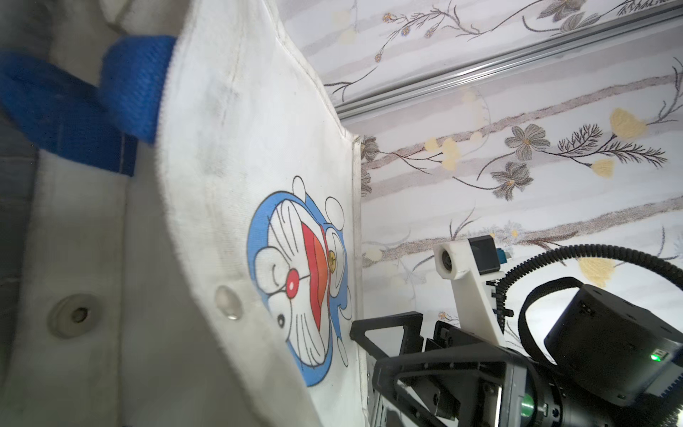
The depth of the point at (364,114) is 66.0 centimetres.
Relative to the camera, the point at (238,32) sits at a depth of 9.8 centimetres.
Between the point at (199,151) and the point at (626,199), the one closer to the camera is the point at (199,151).
